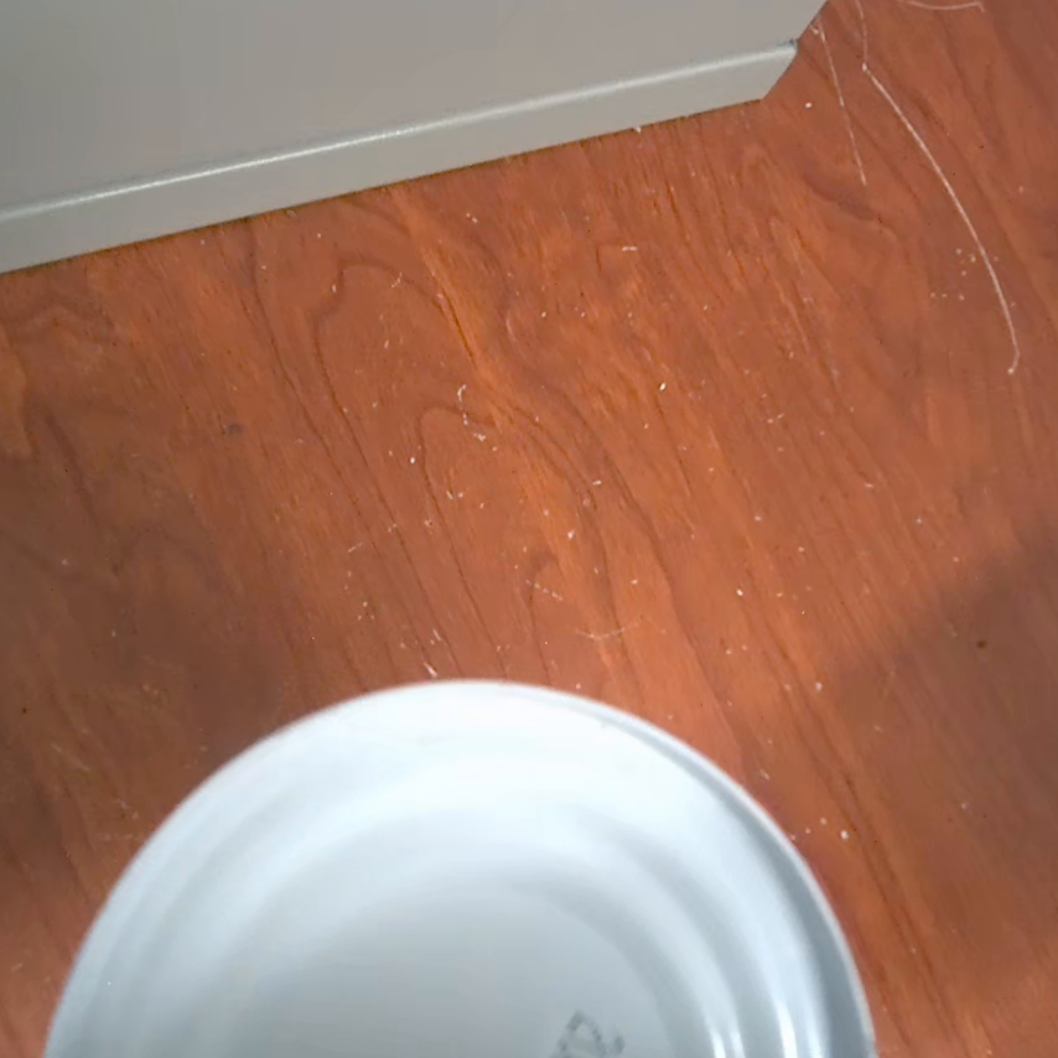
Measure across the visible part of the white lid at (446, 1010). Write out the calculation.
Real size: about 7.2 cm
Edge pixels: (58, 1010), (865, 1010)
Size in the image = 865 - 58 = 807 px
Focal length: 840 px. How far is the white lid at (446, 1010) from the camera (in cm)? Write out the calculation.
Depth = focal length * real size / size in the image = 840 * 7.2 / 807 = 7.5 cm
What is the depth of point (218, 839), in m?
0.073
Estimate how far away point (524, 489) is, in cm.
24.1
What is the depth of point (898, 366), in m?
0.283
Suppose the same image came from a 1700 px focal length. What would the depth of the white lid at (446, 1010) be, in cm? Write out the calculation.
Depth = focal length * real size / size in the image = 1700 * 7.2 / 807 = 15.2 cm
